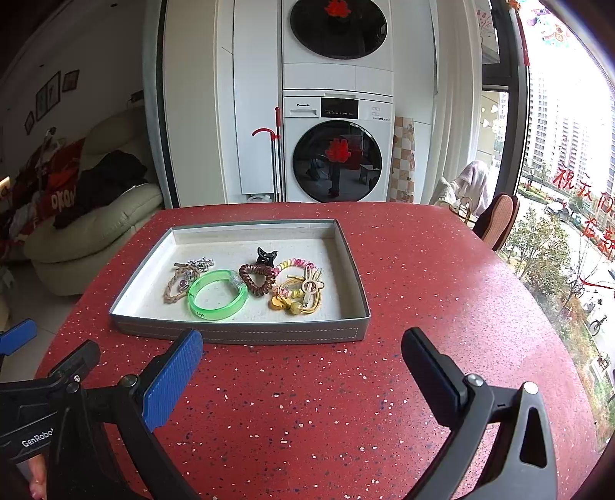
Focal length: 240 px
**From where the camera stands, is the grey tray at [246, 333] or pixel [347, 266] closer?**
the grey tray at [246, 333]

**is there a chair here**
yes

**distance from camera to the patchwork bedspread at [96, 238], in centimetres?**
There isn't a patchwork bedspread in this view.

